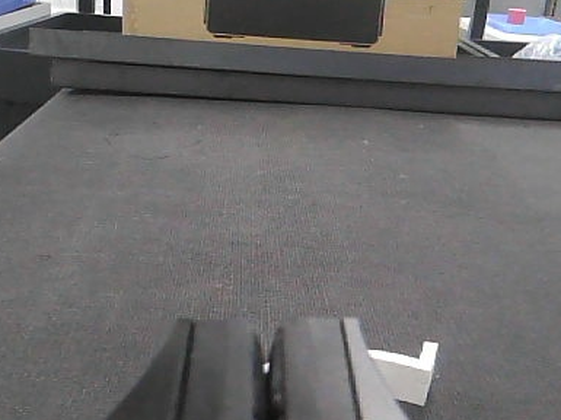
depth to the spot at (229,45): 94.0 cm
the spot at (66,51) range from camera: 93.2 cm
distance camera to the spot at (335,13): 96.0 cm
